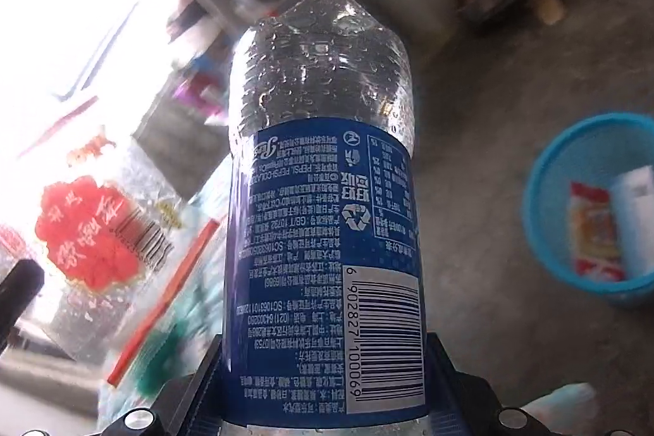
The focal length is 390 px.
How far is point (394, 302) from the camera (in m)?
0.094
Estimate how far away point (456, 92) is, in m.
0.995
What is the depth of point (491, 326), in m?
0.680
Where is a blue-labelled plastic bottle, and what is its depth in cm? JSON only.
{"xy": [314, 407], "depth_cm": 8.0}
